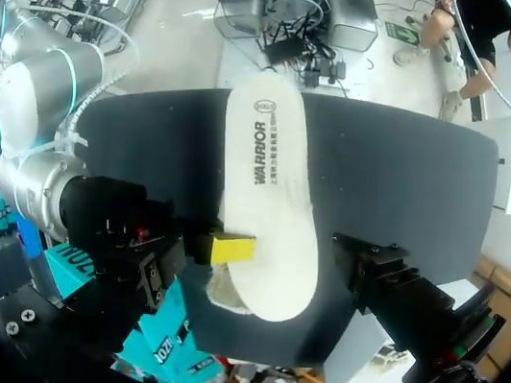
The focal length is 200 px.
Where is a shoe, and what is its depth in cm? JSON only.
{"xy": [406, 55], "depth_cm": 84.3}
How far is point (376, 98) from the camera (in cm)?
94.0
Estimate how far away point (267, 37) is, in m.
0.92
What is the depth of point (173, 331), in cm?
30.5
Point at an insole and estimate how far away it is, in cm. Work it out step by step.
Location: (265, 203)
Edge pixels: (223, 200), (309, 192)
Size in pixels = sqrt((309 - 223)**2 + (200 - 192)**2) = 86 px
Physical size ~ 7.1 cm
Depth = focal length * physical size / size in pixels = 200 * 7.1 / 86 = 16.5 cm
